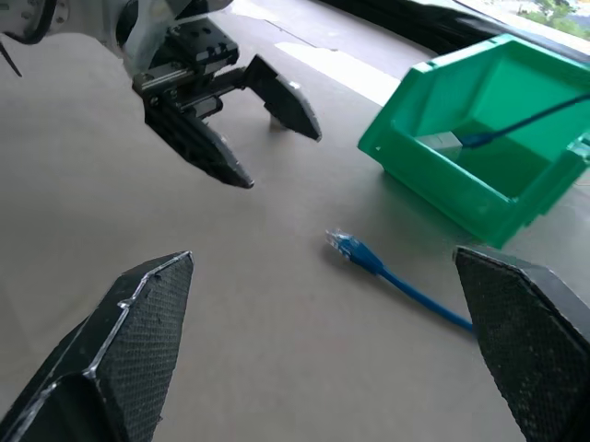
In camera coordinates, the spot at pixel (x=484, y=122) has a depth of 35.7 centimetres.
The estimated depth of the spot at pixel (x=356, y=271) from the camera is 23.2 centimetres.
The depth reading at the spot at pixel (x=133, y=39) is 21.1 centimetres.
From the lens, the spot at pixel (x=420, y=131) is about 29.4 centimetres away.
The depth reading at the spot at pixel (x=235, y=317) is 20.5 centimetres.
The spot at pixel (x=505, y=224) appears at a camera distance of 23.1 centimetres.
